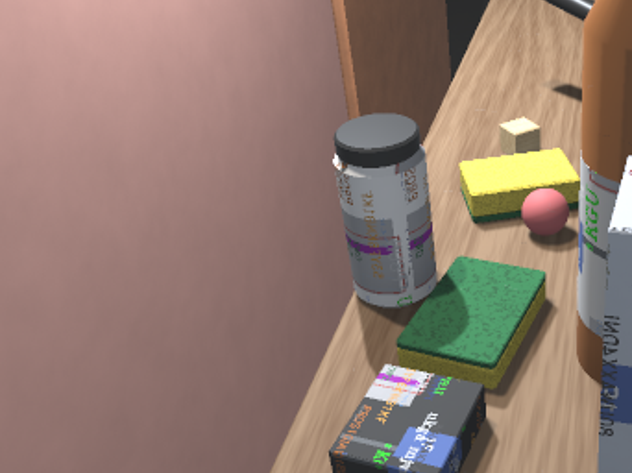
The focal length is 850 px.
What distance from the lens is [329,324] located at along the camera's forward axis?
1.47 meters

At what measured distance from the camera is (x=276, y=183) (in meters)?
1.23

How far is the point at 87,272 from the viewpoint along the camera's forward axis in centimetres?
82.5

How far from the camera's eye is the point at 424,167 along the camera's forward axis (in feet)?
1.97

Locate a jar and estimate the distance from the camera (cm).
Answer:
[387,209], 59.6 cm

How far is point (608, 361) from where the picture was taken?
1.223ft

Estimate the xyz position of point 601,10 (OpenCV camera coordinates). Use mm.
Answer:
(149, -119, 432)

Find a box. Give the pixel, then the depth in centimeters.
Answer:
(409, 436), 49.2 centimeters

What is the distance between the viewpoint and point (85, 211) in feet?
2.69

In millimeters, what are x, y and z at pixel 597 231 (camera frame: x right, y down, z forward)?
(166, -3, 485)

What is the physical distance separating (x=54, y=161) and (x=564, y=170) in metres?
0.44

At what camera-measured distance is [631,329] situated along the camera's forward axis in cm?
35.9

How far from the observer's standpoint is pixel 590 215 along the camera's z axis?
0.49m
